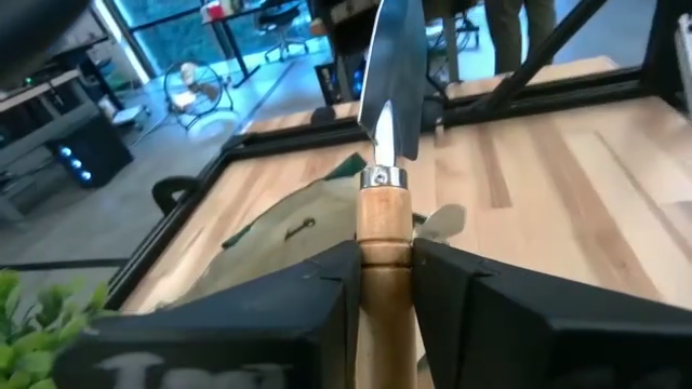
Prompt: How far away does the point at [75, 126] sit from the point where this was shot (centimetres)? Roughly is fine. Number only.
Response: 296

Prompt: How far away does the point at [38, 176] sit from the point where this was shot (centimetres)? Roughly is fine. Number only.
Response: 331

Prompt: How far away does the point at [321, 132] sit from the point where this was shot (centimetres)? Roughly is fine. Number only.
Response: 69

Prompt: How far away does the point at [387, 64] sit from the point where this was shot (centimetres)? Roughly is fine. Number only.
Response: 12

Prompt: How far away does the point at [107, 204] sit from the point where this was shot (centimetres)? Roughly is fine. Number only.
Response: 271

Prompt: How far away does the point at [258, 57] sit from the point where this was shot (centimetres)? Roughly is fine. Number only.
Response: 442

